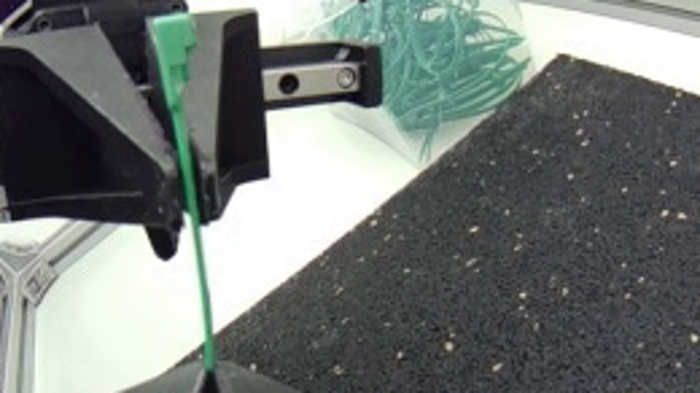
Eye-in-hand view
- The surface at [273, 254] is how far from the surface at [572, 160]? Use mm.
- approx. 261mm
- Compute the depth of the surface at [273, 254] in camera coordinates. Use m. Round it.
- approx. 0.52m
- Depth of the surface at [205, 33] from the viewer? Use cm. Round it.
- approx. 15cm
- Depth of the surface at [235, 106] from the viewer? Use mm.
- approx. 170mm
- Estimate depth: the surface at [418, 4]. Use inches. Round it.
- approx. 18in
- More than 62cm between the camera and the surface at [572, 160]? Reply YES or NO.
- NO
